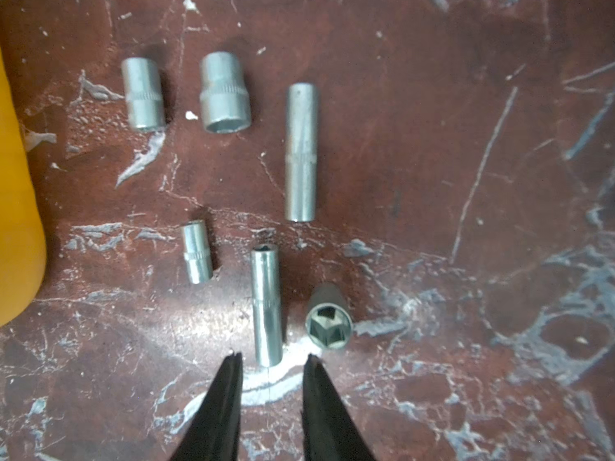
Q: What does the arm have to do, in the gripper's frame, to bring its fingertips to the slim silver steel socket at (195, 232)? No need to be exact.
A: In gripper coordinates, the offset from the fingertips to the slim silver steel socket at (195, 232) is 32mm to the left, 28mm up and 38mm forward.
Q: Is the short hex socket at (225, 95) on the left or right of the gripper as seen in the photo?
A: Easy: left.
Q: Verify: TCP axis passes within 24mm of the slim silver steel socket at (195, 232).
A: no
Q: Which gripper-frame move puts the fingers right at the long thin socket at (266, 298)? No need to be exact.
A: Roughly 2mm to the left, 8mm up and 24mm forward.
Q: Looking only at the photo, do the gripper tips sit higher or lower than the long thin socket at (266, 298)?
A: In the photo, the gripper tips appear lower than the long thin socket at (266, 298).
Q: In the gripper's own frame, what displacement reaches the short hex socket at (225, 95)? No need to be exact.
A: Measured from the fingertips in the gripper's frame, the short hex socket at (225, 95) lies 17mm to the left, 78mm up and 42mm forward.
